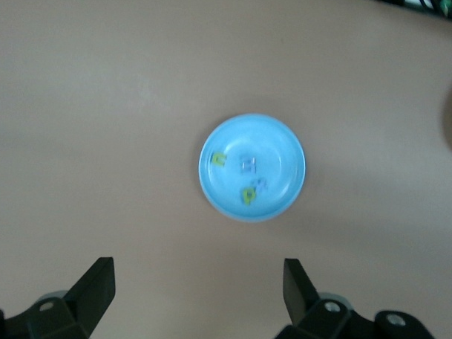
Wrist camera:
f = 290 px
- I want to know the distance between the gripper fingertips and the blue plate at [252, 168].
(A) 23 inches
(B) 33 inches
(C) 16 inches
- (C) 16 inches
